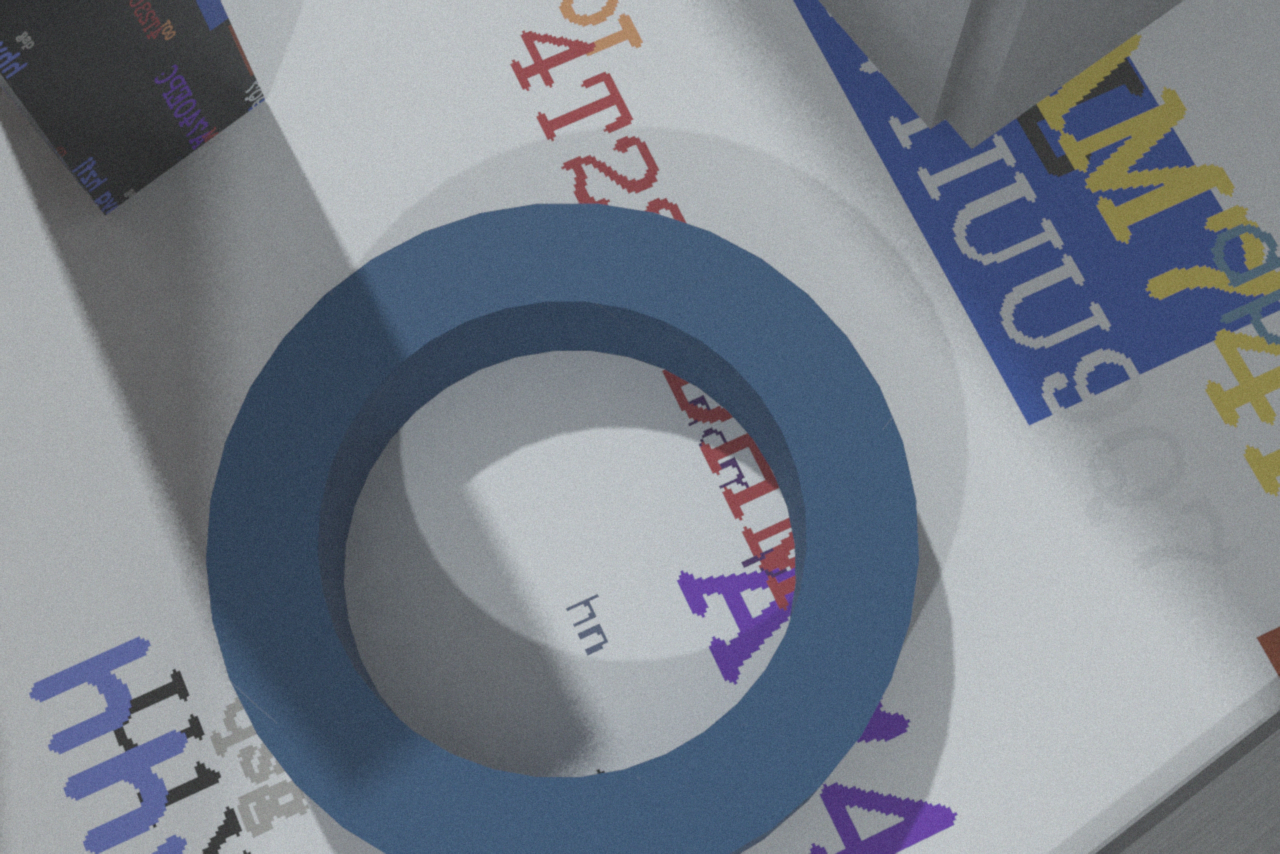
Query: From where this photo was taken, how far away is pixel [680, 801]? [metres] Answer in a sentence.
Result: From the viewpoint of this photo, pixel [680, 801] is 0.264 m away.
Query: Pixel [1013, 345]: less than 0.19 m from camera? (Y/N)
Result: N
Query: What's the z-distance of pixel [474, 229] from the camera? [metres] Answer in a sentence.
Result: Looking through the camera, pixel [474, 229] is about 0.292 m away.
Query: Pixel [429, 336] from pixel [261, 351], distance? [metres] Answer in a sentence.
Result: The vector from pixel [429, 336] to pixel [261, 351] has a length of 0.041 m.
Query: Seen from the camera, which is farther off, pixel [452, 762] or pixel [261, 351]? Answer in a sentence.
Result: When pixel [452, 762] and pixel [261, 351] are compared by camera distance, the farther is pixel [261, 351].
